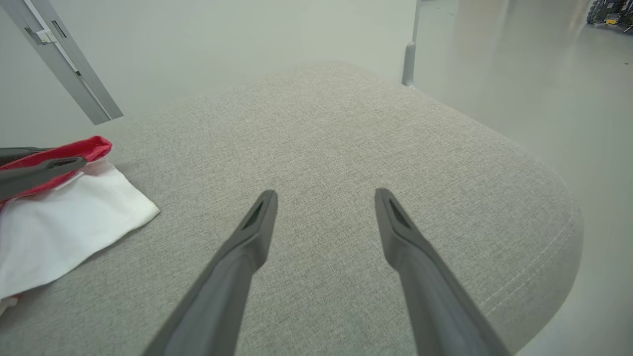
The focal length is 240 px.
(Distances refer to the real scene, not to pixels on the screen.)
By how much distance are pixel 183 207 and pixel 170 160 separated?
7.7 centimetres

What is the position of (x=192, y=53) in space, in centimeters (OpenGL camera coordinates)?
(-32.1, 32.2, -62.7)

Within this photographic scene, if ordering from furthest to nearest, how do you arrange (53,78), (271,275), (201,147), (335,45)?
1. (335,45)
2. (53,78)
3. (201,147)
4. (271,275)

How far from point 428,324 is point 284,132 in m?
0.245

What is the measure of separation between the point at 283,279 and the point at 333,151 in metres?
0.135

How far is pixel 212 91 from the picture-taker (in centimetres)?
40.8

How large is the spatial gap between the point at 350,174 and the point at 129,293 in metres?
0.192

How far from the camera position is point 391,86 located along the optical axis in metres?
0.361

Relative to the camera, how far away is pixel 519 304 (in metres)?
0.161

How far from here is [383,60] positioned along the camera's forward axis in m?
0.888

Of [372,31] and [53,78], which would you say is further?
[372,31]

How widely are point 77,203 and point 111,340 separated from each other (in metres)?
0.123

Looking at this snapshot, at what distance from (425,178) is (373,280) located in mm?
107

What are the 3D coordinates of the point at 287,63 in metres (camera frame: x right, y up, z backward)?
(-0.086, 0.346, -0.742)

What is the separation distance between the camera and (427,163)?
233 millimetres

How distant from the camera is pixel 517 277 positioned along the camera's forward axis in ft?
0.543

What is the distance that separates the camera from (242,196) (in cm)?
21.6

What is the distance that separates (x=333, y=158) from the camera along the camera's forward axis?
242 mm

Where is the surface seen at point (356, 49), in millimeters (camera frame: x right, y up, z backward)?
(140, 430, -819)

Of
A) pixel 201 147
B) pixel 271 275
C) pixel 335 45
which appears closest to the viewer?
pixel 271 275

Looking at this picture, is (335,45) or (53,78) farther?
(335,45)

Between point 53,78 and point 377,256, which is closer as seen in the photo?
point 377,256

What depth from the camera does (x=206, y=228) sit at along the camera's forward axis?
195mm
